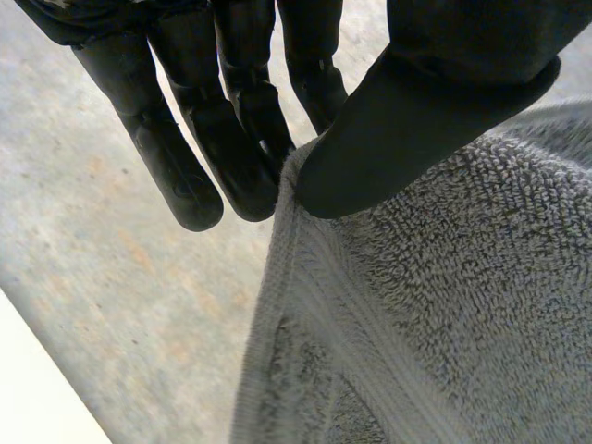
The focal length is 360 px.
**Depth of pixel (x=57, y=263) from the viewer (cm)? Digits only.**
66.7

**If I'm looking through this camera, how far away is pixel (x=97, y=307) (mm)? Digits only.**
657

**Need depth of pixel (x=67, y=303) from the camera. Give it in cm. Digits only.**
65.5

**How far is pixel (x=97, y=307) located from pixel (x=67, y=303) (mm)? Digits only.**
53

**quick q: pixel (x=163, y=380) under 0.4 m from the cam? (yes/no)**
No

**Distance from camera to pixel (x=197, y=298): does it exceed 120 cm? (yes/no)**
No

